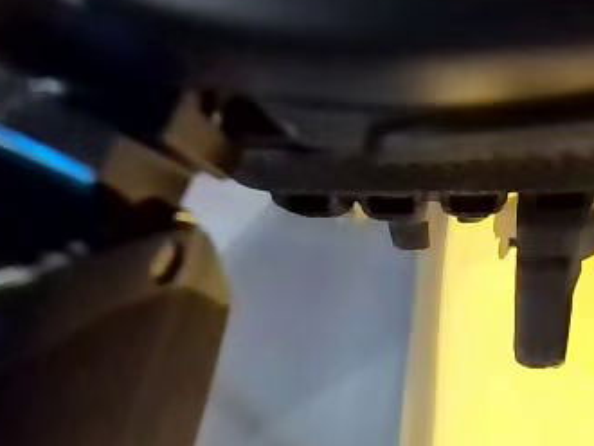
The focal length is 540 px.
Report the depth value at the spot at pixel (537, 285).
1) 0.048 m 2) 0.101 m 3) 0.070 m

2) 0.101 m

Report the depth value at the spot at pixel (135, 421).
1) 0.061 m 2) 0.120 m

1) 0.061 m

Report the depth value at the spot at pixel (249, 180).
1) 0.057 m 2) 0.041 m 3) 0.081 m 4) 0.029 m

3) 0.081 m

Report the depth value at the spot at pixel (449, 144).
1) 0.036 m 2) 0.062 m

2) 0.062 m

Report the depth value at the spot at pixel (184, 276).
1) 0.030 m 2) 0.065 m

2) 0.065 m

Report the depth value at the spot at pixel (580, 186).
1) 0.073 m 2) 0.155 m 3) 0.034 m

1) 0.073 m

